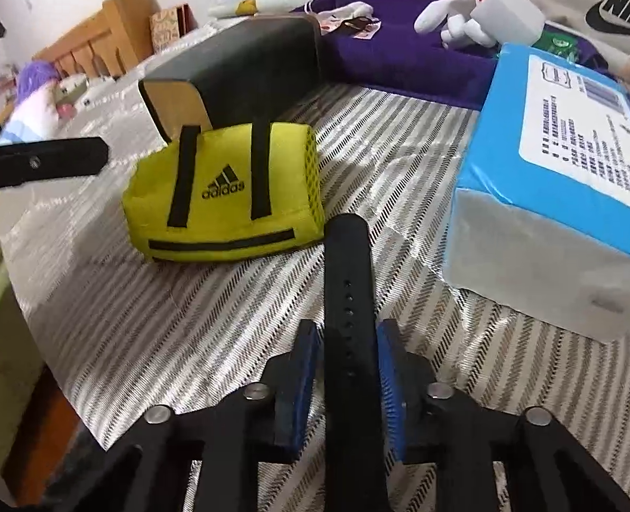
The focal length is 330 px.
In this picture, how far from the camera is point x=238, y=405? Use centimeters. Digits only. 7.6
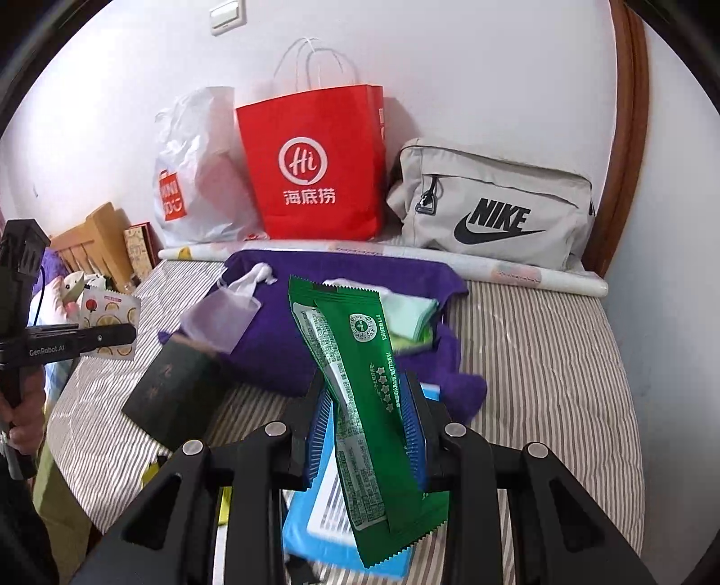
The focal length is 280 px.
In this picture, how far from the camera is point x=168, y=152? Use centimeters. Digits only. 36.0
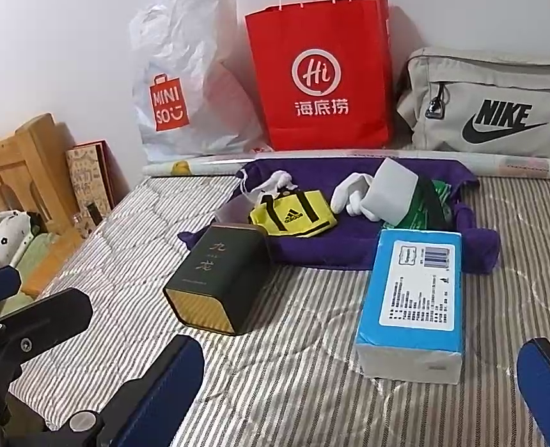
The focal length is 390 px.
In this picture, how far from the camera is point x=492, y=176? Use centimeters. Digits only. 55.2
